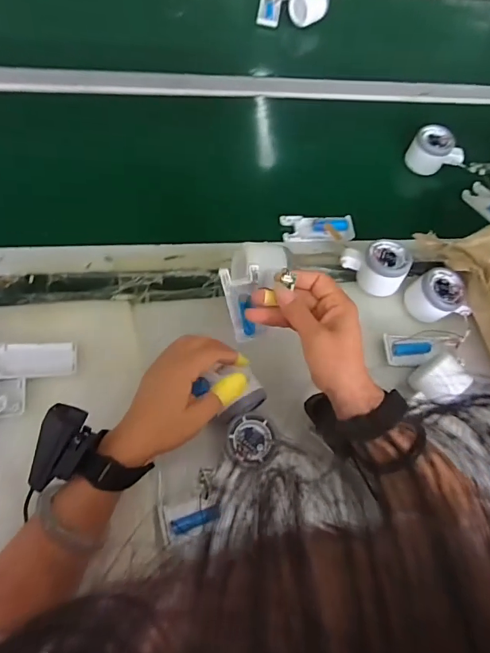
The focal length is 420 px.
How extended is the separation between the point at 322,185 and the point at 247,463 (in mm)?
576

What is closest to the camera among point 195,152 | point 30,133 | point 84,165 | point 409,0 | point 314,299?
point 314,299

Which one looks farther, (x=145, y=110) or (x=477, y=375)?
(x=145, y=110)

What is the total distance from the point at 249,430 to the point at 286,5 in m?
0.81

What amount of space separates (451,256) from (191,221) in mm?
489

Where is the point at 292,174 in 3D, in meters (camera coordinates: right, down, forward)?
(0.094, -0.296, 0.812)

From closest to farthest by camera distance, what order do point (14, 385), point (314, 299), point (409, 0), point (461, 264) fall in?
point (314, 299) < point (14, 385) < point (461, 264) < point (409, 0)

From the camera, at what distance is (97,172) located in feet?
2.37

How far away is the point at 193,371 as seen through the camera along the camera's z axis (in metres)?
0.39

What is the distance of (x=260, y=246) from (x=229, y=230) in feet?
1.39

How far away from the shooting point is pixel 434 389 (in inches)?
18.81

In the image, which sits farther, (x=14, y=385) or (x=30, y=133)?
(x=30, y=133)

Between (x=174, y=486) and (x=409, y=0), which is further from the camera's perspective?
(x=409, y=0)

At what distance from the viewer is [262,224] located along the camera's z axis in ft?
2.75

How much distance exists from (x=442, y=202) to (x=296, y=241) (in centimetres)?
29.0

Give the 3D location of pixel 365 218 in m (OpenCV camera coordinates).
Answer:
(0.226, -0.203, 0.779)

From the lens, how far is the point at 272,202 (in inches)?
32.63

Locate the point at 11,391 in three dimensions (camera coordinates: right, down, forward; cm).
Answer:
(-24.8, 6.9, 44.1)

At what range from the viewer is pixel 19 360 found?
453 millimetres

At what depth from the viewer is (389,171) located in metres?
0.73

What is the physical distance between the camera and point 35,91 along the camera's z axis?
625 mm

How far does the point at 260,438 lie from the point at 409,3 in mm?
1020

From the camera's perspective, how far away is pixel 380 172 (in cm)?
74.3
